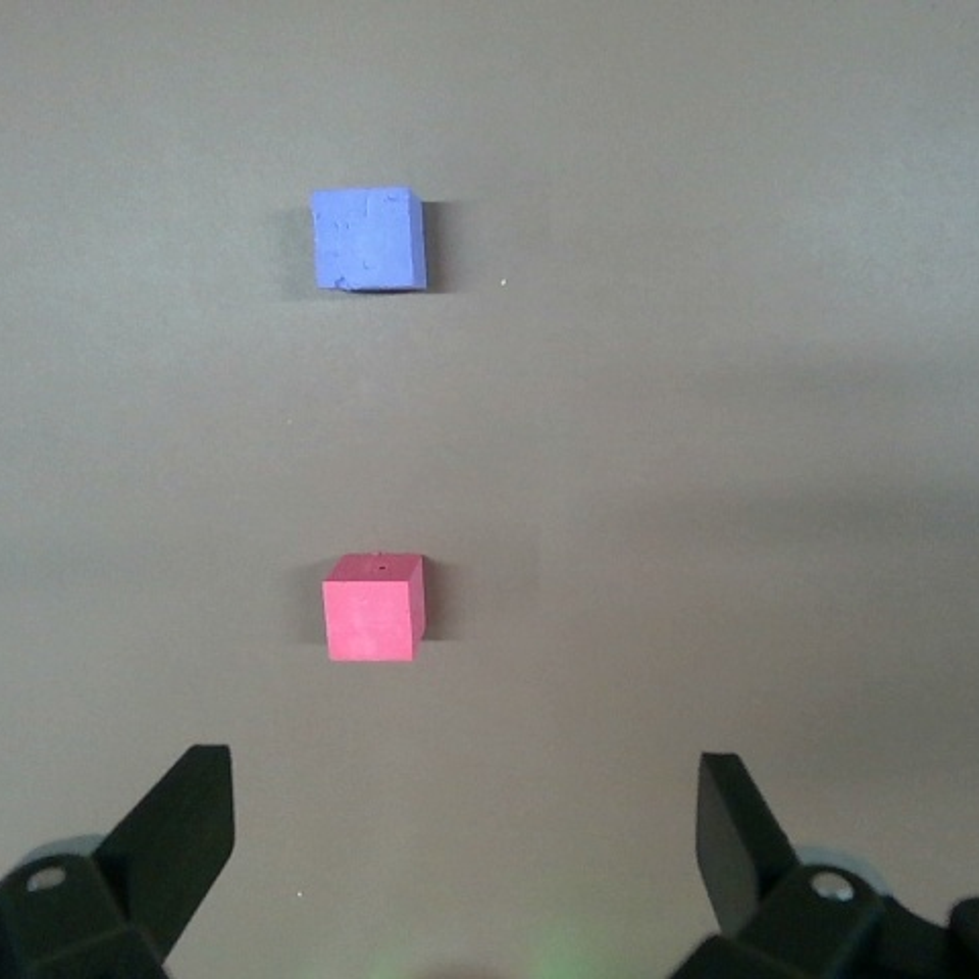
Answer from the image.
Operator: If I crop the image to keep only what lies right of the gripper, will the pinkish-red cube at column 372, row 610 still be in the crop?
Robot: No.
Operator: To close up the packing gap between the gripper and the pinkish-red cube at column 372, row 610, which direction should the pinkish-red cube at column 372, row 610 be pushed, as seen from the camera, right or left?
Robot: Right.
